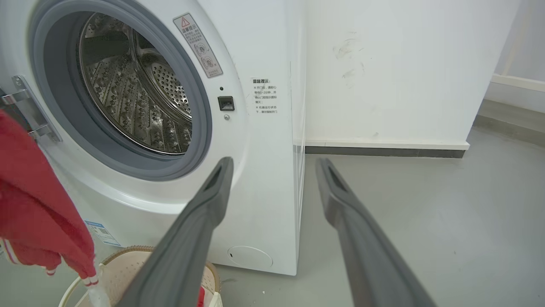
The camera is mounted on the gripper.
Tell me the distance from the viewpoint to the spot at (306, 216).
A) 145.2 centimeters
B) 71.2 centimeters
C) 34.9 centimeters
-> B) 71.2 centimeters
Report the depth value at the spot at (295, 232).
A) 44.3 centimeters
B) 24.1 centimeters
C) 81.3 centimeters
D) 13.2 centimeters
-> A) 44.3 centimeters
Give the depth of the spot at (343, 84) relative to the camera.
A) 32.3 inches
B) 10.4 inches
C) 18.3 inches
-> A) 32.3 inches
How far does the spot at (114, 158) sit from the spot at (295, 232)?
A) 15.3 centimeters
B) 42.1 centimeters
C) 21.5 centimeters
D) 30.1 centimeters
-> B) 42.1 centimeters
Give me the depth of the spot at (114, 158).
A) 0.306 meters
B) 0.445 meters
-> B) 0.445 meters
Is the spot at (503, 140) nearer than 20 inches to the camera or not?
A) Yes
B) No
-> B) No
